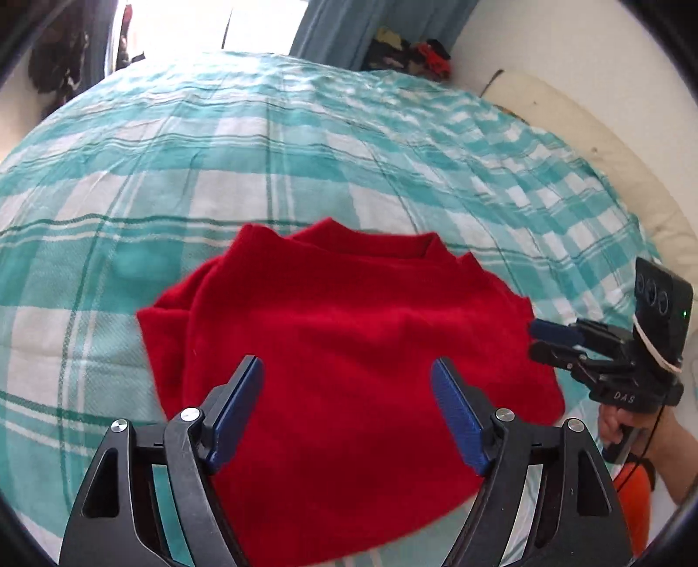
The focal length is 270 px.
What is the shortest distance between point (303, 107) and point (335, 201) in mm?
328

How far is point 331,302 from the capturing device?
20.8 cm

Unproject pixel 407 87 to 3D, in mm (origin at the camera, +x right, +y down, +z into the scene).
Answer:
(302, -983, 1023)

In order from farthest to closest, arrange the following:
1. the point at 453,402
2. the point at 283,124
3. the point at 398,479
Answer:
the point at 283,124
the point at 398,479
the point at 453,402

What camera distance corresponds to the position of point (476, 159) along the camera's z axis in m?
0.657

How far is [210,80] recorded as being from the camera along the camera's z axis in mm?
454

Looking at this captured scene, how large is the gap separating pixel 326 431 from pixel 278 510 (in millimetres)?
58

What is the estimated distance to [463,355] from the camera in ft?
0.696

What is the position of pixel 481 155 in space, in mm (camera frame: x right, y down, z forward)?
(430, -424, 700)

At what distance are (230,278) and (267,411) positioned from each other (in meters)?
0.093

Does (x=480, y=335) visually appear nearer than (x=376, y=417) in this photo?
No

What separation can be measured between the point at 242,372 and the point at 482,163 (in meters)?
0.827

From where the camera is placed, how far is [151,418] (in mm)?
116

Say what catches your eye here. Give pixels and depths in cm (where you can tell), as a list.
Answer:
- cream pillow [611,152]
- red knit sweater [340,349]: 18.5 cm

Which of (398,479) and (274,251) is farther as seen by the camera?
(274,251)

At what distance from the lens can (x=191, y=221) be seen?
0.206 metres

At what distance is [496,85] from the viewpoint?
1048mm

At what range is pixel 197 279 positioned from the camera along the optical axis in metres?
0.166
